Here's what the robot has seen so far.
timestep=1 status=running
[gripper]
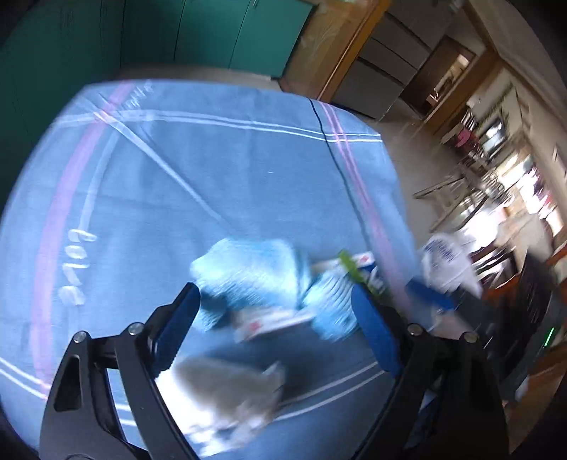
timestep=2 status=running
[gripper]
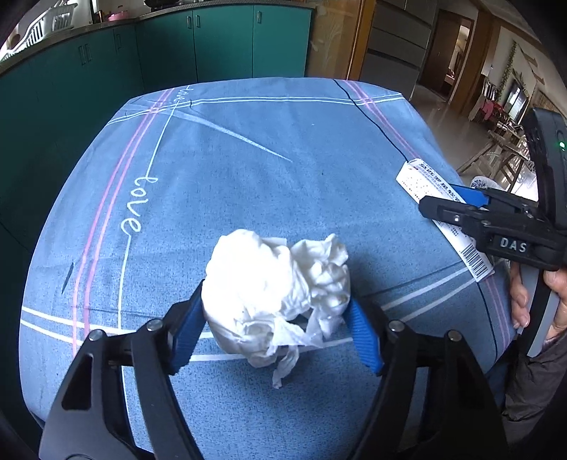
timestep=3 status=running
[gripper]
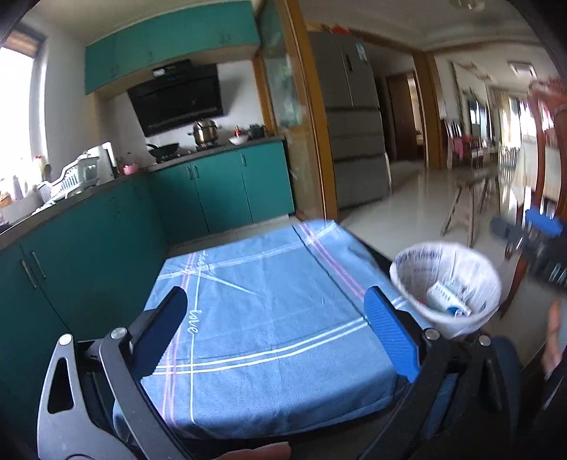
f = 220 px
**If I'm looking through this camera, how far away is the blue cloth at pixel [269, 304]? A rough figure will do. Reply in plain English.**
The camera is separated from the blue cloth at pixel [269, 304] by 394 millimeters.

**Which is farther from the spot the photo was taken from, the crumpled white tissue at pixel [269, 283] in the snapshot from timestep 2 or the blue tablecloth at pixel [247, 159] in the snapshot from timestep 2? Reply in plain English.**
Between the crumpled white tissue at pixel [269, 283] in the snapshot from timestep 2 and the blue tablecloth at pixel [247, 159] in the snapshot from timestep 2, the more distant from the lens is the blue tablecloth.

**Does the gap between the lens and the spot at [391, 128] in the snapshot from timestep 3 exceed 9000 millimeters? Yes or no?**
no

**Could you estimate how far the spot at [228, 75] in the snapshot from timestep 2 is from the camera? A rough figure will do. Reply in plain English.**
The depth of the spot at [228, 75] in the snapshot from timestep 2 is 1342 millimeters.

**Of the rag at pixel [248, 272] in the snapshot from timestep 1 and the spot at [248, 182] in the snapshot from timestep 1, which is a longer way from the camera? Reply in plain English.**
Given the rag at pixel [248, 272] in the snapshot from timestep 1 and the spot at [248, 182] in the snapshot from timestep 1, the farther one from the lens is the spot at [248, 182] in the snapshot from timestep 1.

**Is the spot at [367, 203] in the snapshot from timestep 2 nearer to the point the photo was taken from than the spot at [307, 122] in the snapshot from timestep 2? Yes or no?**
yes

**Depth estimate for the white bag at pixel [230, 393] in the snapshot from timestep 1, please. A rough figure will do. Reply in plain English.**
The photo places the white bag at pixel [230, 393] in the snapshot from timestep 1 at a depth of 87 millimeters.

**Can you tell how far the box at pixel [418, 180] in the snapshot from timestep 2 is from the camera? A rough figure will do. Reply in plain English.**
The box at pixel [418, 180] in the snapshot from timestep 2 lies at roughly 170 millimeters from the camera.

